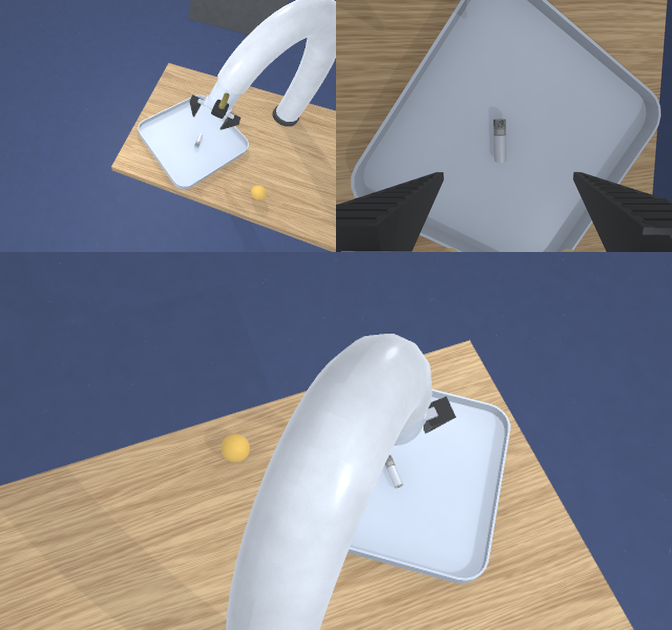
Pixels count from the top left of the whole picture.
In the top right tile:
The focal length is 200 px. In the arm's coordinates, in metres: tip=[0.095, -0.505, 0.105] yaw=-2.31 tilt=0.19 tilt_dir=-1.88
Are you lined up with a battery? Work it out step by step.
Battery: at (500, 140)
Where the gripper would land: (491, 138)
Offset right in the image: about 0.009 m
Offset up in the image: about 0.002 m
Image right, in the arm's axes = (cos(yaw), sin(yaw)) = (cos(-2.31), sin(-2.31)) = (-0.674, -0.739)
Image up, in the arm's axes = (-sin(yaw), cos(yaw)) = (0.739, -0.674)
Move = offset right * image right + offset up * image up = 0.009 * (-0.674, -0.739) + 0.002 * (0.739, -0.674) = (-0.005, -0.008) m
Goal = tip + move = (0.095, -0.505) + (-0.005, -0.008) = (0.090, -0.513) m
Distance to move = sqrt((-0.005)^2 + (-0.008)^2) = 0.009 m
Lined up (within 0.02 m)? 0.009 < 0.02, so yes
